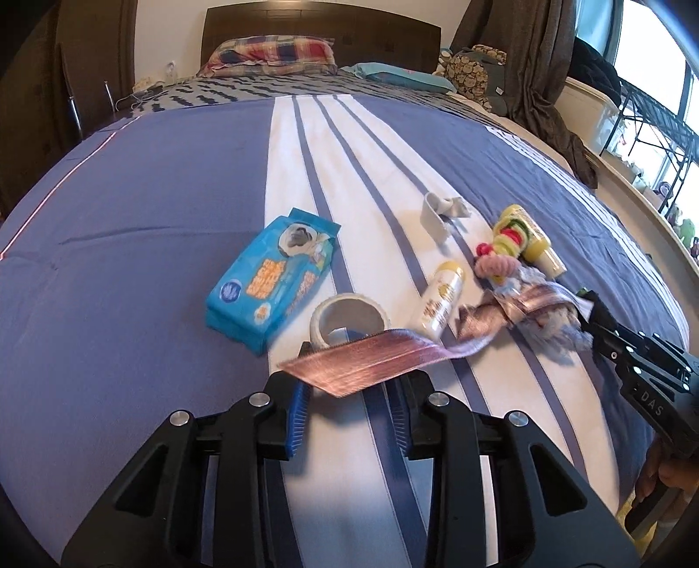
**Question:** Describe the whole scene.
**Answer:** A black gripper reaches over a bed with a blue and white striped cover, with a shiny pinkish ribbon stretched in front of it and a second black gripper held by a hand at the right. A blue packet, a roll of tape, a small bottle and other odds and ends lie on the bed. Pillows and a dark headboard are at the back, with a curtain and a bright window on the right.

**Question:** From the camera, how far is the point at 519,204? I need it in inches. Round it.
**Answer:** Roughly 11 in.

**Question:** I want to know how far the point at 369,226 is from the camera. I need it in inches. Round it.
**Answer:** Looks like 8 in.

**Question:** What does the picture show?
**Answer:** It shows black grippers handling a shiny ribbon over a bed with a blue packet, a tape roll and other small items on it.

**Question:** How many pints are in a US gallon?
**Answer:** There are eight pints in a US gallon.

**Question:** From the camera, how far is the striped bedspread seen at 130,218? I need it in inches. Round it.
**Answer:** I'd say 7 in.

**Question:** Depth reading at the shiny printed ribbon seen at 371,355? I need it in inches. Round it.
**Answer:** Roughly 4 in.

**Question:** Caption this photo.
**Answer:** Two black grippers and a shiny ribbon above a cluttered striped bed.

